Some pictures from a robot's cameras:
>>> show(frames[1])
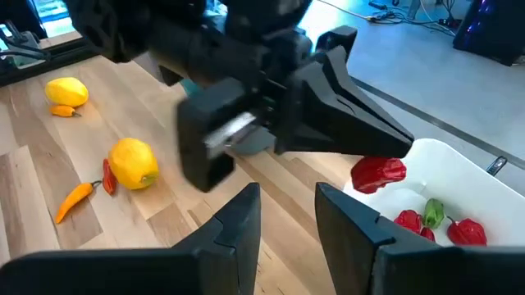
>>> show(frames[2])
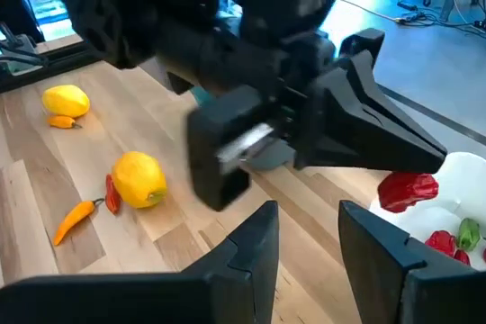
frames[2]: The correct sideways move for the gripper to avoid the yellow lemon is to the right.
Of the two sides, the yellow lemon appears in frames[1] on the left.
